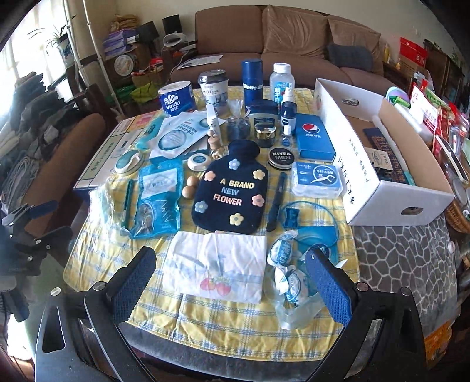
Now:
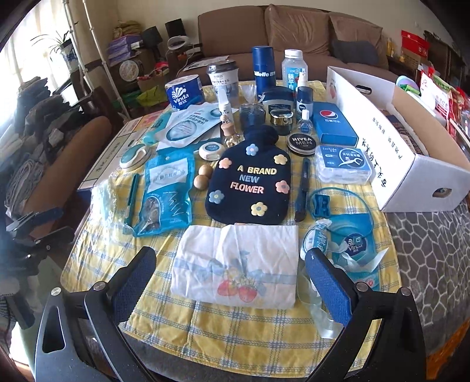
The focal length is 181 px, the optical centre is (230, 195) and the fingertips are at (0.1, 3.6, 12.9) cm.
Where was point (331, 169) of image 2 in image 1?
[303, 186]
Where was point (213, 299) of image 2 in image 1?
[197, 292]
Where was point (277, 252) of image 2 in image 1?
[248, 257]
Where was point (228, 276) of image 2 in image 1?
[209, 274]
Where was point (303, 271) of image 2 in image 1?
[269, 273]
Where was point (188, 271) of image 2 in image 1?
[176, 270]
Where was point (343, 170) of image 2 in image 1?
[315, 186]
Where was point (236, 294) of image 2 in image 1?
[214, 289]
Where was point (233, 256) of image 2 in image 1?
[212, 259]
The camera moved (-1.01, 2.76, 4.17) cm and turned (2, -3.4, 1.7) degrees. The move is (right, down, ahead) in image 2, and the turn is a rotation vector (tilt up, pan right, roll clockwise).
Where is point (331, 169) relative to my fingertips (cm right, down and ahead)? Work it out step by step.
Same point in image 1: (303, 186)
Lens distortion: too large to triangulate
Depth ~ 22.9 cm
Right of the camera ~ 14.4 cm
Down from the camera ~ -3.6 cm
Offset = (right, down, depth) - fingertips = (14.4, -3.6, 22.9) - (0.1, 3.6, 12.9) = (14.3, -7.2, 10.0) cm
Would the fingertips close on that exact spot? no
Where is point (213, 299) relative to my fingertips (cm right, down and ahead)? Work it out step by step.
Same point in image 1: (197, 292)
Lens distortion: too large to triangulate
Depth ~ 16.6 cm
Right of the camera ~ -1.8 cm
Down from the camera ~ 10.8 cm
Offset = (right, down, depth) - fingertips = (-1.8, 10.8, 16.6) - (0.1, 3.6, 12.9) = (-1.9, 7.2, 3.7) cm
Would the fingertips close on that exact spot? no
